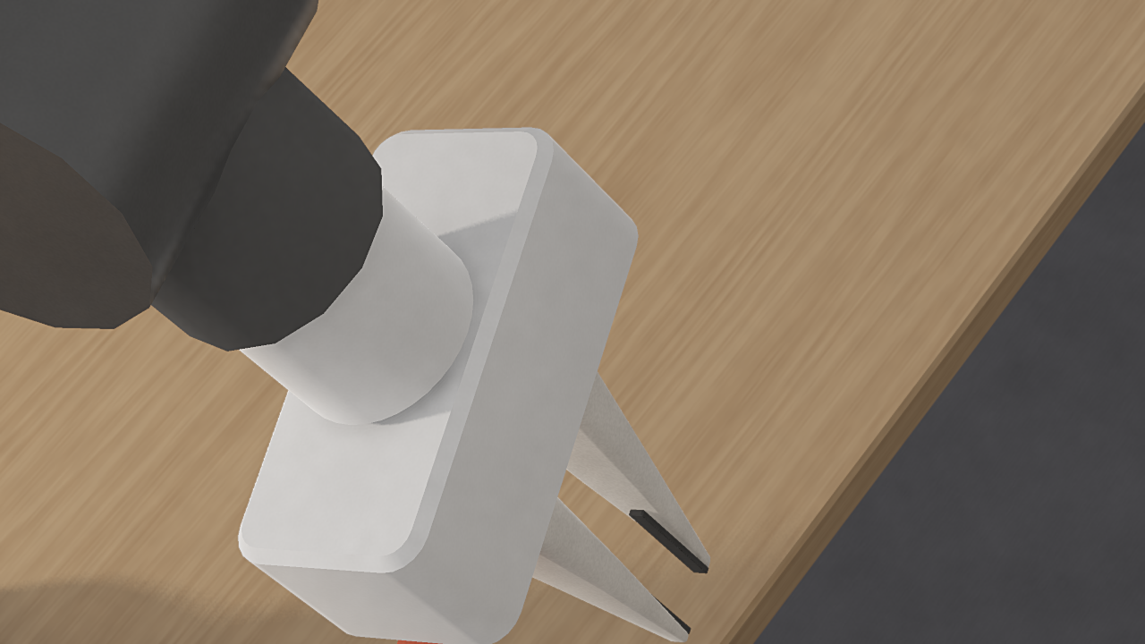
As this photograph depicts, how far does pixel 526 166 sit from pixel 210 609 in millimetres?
485

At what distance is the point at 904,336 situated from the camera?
1263mm

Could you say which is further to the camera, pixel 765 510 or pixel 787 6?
pixel 787 6

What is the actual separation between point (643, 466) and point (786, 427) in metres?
0.422

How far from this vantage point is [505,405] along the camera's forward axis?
0.750 metres

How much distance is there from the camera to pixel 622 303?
4.190 feet

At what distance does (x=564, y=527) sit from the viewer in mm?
793

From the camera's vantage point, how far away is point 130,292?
0.658 m

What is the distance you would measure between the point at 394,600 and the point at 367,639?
462 mm

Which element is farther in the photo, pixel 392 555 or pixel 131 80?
pixel 392 555

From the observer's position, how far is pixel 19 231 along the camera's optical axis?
2.150 ft

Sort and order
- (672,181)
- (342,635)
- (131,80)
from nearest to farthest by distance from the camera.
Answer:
(131,80) → (342,635) → (672,181)

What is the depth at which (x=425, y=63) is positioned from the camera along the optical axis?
4.413ft

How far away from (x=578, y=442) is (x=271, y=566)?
0.313ft

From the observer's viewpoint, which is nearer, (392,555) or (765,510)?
(392,555)

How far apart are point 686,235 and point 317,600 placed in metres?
0.549

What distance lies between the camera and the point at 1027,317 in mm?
2218

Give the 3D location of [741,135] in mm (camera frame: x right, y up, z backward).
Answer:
(66, 72, -1318)

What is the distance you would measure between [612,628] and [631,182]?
19.5 cm

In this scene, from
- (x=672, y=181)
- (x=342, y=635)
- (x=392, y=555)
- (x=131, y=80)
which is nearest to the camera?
(x=131, y=80)

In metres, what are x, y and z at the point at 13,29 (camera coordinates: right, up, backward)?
(-0.105, 0.055, -0.634)

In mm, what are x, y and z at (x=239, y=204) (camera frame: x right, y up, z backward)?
(-67, 24, -680)

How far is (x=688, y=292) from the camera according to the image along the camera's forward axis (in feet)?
4.194
